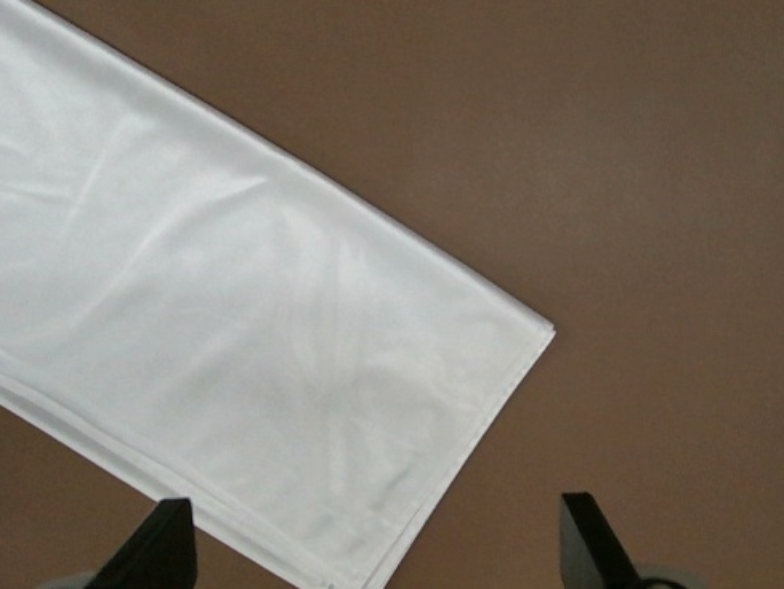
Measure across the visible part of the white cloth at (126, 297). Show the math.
True span ~ 35.4 cm
Opposite edges: (45, 429), (234, 124)
Span in pixels = sqrt((234 - 45)**2 + (429 - 124)**2) = 359 px
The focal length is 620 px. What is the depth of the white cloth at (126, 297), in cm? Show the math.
Distance = focal length * true span / span in pixels = 620 * 35.4 / 359 = 61.1 cm
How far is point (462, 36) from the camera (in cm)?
57.4
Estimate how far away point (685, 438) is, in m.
0.59
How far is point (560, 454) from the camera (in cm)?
59.4
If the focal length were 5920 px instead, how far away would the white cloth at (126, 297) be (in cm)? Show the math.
Distance = focal length * true span / span in pixels = 5920 * 35.4 / 359 = 583.8 cm
